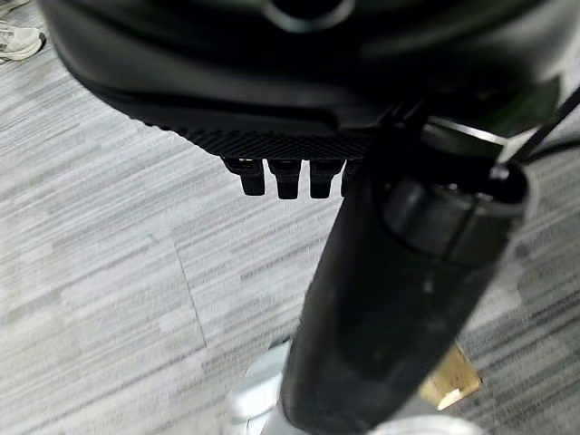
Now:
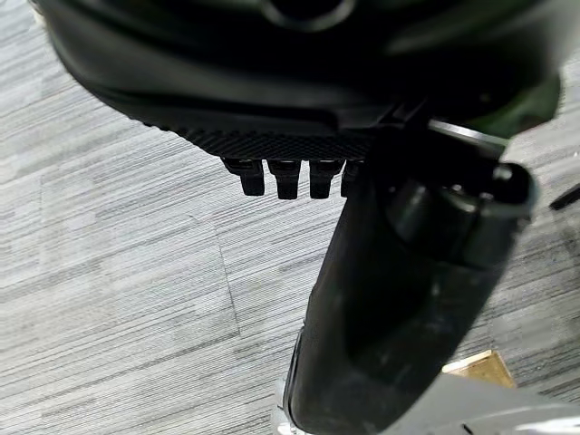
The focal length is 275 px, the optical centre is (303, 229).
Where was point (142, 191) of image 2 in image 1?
[99, 216]
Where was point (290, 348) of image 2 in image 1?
[257, 354]
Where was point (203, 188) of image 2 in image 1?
[160, 206]
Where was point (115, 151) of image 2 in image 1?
[69, 179]
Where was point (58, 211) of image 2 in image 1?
[14, 246]
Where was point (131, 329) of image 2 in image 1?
[96, 356]
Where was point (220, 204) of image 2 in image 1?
[178, 220]
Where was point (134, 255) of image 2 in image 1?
[94, 281]
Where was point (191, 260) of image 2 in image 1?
[153, 279]
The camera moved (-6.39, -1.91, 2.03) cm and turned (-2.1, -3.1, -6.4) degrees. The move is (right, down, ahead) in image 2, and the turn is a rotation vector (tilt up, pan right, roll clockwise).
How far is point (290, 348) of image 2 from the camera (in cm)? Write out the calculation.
Same point in image 1: (257, 354)
Lens distortion: small
Without the rotation = (257, 354) rotated by (2.1, 3.1, 6.4) degrees = (260, 336)
Parallax in x = 260 − 290 = -30 px
Pixels from centre = 260 − 303 = -43 px
Depth = (focal length × move right − pixels from centre × move ahead) / parallax = (275 × (-6.39) − (-43) × 2.03) / (-30) = (-1757.25 − (-87.29)) / (-30) = -1669.96 / (-30) = 55.7 cm
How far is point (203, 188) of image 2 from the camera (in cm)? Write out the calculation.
Same point in image 1: (160, 206)
Lens distortion: small
Without the rotation = (160, 206) rotated by (2.1, 3.1, 6.4) degrees = (182, 182)
Parallax in x = 182 − 203 = -21 px
Pixels from centre = 182 − 303 = -121 px
Depth = (focal length × move right − pixels from centre × move ahead) / parallax = (275 × (-6.39) − (-121) × 2.03) / (-21) = (-1757.25 − (-245.63)) / (-21) = -1511.62 / (-21) = 72.0 cm
